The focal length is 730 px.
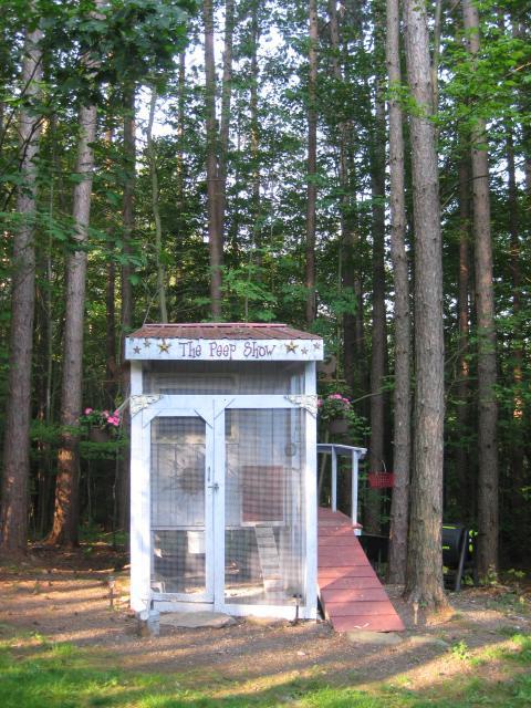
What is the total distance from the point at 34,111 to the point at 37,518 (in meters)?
17.2

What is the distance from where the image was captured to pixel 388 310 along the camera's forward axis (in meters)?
21.6

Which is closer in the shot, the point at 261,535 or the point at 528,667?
the point at 528,667

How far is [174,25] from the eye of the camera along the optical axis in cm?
529

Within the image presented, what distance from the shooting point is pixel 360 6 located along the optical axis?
64.8 ft

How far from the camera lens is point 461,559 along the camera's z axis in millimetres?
11508

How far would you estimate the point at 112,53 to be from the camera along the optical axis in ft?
18.4

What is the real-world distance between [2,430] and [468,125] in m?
13.1

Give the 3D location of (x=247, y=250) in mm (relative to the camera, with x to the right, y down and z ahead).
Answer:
(-464, -2630, 18641)

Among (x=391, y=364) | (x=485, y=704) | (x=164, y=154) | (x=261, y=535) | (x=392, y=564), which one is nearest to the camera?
(x=485, y=704)

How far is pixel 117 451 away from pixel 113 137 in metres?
7.26

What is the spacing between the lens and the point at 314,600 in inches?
281

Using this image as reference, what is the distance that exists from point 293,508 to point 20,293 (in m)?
6.02

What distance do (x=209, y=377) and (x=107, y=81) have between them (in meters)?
3.15

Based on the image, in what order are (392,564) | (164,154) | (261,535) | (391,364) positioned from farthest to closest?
(391,364) → (164,154) → (392,564) → (261,535)

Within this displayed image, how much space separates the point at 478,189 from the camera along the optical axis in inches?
514

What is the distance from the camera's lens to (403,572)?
11297 millimetres

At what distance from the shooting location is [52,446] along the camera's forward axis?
58.2 ft

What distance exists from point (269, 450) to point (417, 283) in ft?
8.44

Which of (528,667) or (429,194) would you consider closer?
(528,667)

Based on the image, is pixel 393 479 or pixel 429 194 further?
pixel 393 479

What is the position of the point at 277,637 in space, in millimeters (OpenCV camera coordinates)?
(103, 2525, 6523)

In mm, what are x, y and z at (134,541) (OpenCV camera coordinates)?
(-1280, 1831, 7160)
